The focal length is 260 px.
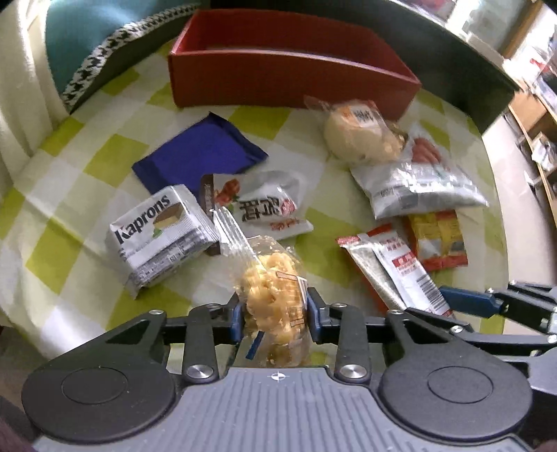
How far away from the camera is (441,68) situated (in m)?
0.324

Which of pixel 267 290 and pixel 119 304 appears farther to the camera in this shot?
pixel 119 304

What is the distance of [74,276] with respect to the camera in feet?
0.548

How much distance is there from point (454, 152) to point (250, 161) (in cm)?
29.4

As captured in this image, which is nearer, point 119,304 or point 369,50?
point 119,304

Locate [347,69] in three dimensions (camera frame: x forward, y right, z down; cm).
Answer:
(22.7, 7.4, -17.5)

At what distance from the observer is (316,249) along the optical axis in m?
0.213

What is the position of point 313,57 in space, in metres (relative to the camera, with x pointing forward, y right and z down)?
(0.216, 0.035, -0.179)

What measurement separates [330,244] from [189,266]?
11.7 centimetres

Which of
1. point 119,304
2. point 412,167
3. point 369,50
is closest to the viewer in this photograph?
point 119,304

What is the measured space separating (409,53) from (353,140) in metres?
0.304

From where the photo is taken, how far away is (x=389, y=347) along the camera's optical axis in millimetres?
83

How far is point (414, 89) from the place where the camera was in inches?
9.68

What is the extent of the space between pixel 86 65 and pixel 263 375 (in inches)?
12.71

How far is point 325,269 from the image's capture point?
0.683 ft

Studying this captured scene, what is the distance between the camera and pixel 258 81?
23.9cm

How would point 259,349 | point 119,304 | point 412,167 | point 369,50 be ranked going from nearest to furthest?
point 259,349
point 119,304
point 412,167
point 369,50

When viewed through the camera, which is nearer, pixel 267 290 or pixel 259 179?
pixel 267 290

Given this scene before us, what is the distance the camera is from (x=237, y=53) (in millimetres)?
204

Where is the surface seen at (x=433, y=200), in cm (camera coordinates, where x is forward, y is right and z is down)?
(20.7, 14.3, -3.2)

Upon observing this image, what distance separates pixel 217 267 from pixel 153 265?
0.049 metres

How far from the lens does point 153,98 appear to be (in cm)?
25.6

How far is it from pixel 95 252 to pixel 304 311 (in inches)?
6.93
